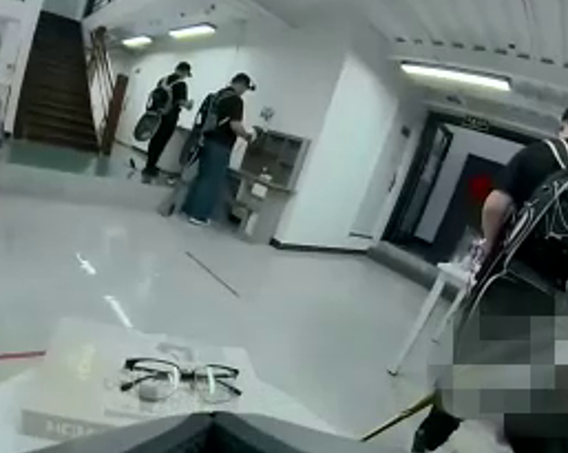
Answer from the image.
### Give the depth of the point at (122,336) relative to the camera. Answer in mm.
392 mm

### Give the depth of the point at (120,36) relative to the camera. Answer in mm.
5319 mm

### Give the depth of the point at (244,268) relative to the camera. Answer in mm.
2890 mm

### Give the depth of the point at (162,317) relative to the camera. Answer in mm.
1680 mm

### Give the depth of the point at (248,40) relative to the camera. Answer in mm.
4298 mm

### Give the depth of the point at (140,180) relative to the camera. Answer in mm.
3493 mm

